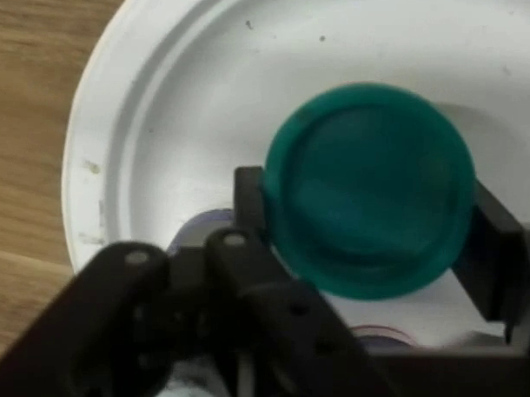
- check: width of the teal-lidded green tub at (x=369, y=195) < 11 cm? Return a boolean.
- True
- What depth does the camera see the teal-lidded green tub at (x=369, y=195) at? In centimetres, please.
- Around 15.2 cm
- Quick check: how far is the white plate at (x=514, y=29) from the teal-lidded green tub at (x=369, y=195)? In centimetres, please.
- Around 6.9 cm
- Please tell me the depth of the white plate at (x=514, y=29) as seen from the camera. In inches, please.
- Around 7.1 in
